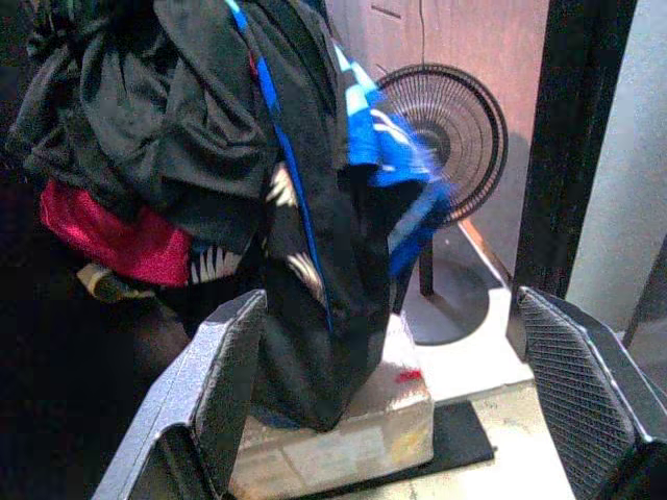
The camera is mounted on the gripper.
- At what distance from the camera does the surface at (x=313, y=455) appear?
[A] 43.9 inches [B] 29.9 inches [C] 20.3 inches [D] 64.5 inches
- [B] 29.9 inches
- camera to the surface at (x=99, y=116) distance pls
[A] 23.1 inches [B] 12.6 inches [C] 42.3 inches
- [B] 12.6 inches
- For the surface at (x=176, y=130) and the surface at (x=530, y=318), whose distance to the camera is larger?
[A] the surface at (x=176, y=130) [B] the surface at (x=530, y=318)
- [A] the surface at (x=176, y=130)
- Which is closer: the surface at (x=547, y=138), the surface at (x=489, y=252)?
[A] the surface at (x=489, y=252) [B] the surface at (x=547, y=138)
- [B] the surface at (x=547, y=138)
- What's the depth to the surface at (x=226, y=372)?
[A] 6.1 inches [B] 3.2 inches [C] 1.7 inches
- [B] 3.2 inches
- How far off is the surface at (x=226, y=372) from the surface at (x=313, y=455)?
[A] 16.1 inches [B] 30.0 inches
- [B] 30.0 inches
